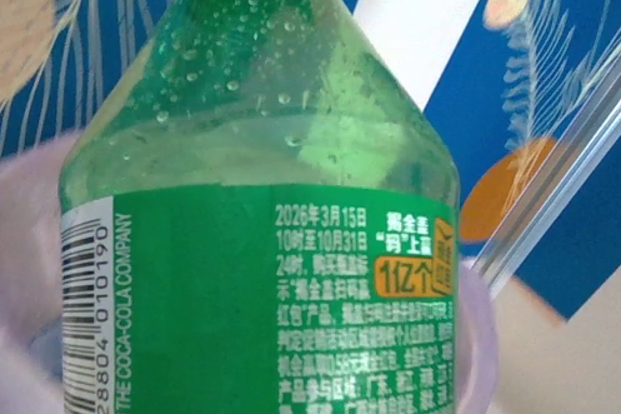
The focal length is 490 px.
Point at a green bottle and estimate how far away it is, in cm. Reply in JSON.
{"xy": [258, 189], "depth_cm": 5.7}
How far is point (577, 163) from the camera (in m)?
0.604
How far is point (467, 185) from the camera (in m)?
0.589
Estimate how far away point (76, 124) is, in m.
0.344
